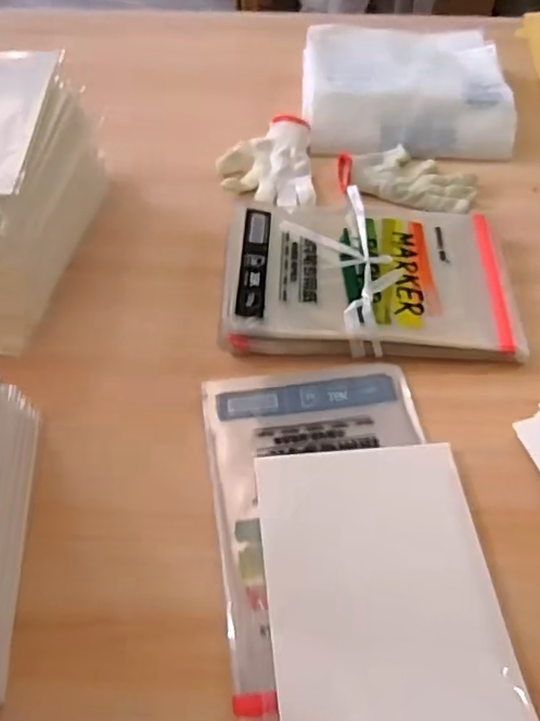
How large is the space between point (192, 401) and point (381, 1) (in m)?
2.145

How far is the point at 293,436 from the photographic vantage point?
0.617m

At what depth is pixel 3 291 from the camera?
61.5 cm

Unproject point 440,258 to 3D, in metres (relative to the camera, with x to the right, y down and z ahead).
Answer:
(0.205, -0.122, 0.746)

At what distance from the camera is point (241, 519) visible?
0.558 meters

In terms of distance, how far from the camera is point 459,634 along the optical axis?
0.501m

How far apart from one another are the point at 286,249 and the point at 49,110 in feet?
1.032

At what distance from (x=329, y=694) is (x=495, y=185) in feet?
2.317

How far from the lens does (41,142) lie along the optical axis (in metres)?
0.683

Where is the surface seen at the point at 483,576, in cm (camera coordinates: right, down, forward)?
(18.3, 18.6, 52.8)

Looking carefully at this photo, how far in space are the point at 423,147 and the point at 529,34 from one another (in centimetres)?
42.8

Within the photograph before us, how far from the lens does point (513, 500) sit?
1.832 feet

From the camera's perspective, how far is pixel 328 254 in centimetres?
74.7

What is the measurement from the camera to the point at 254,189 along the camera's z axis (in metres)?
0.850

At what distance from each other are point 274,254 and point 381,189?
20.7 cm

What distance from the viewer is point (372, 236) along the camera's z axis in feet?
2.492

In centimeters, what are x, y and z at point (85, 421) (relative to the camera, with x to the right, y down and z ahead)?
(-18.4, 6.1, 60.7)

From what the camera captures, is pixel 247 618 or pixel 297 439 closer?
pixel 247 618

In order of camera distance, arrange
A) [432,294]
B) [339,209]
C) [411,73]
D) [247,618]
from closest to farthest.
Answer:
[247,618], [432,294], [339,209], [411,73]

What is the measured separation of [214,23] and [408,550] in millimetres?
895

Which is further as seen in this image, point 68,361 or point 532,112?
point 532,112

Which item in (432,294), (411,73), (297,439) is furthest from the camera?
(411,73)

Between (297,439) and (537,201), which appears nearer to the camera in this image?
(297,439)
